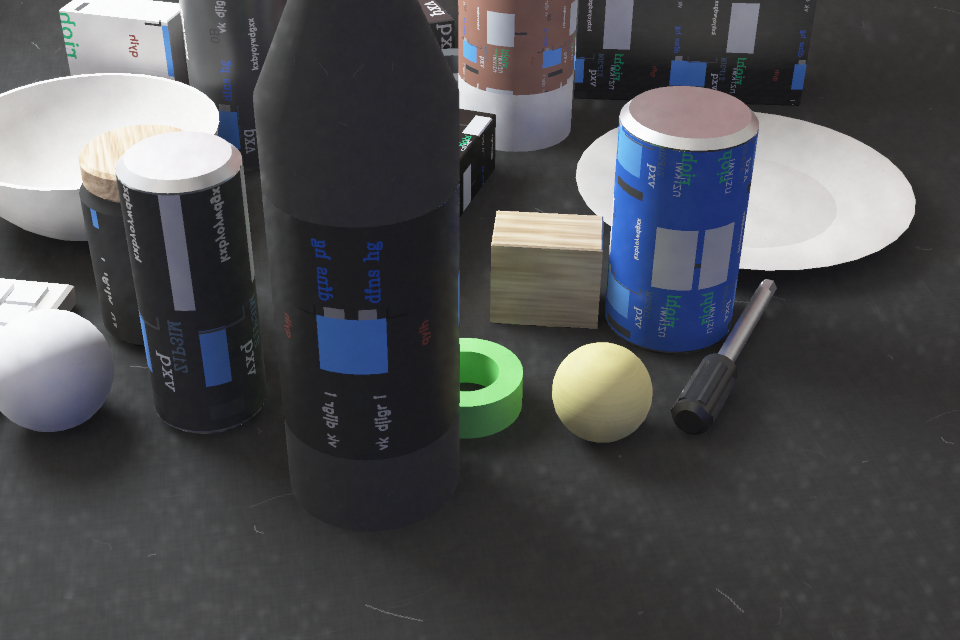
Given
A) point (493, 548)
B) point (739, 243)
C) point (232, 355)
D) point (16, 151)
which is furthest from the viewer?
point (16, 151)

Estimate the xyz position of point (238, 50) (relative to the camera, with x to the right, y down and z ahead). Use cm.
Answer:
(-14.4, -16.0, 77.2)

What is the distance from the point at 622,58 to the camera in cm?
89.7

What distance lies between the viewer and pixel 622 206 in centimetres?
63.1

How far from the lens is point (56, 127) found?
80.5 cm

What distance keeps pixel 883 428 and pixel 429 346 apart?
238 millimetres

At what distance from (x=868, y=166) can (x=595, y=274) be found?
0.24m

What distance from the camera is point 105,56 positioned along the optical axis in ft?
2.67

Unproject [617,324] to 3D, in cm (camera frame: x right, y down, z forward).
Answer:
(7.1, 0.2, 66.7)

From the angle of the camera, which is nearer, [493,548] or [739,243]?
[493,548]

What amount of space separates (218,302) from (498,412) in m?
0.14

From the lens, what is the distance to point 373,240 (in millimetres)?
473

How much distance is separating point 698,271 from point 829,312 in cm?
10.6

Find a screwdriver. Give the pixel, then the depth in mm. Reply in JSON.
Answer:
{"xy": [718, 370], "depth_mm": 618}

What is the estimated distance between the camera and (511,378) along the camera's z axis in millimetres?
613

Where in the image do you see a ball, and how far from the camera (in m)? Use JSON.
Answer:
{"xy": [602, 392], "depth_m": 0.575}

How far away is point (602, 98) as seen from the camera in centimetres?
91.4

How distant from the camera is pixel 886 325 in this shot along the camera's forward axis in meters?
0.69

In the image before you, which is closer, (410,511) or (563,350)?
(410,511)
